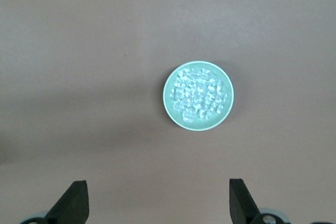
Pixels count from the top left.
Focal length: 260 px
Question: Can I get the width of the pale green bowl at (198, 95) in cm? Digits only.
Answer: 14

Question: So how far away from us is the pale green bowl at (198, 95) in this picture in cm? Digits only.
Answer: 53

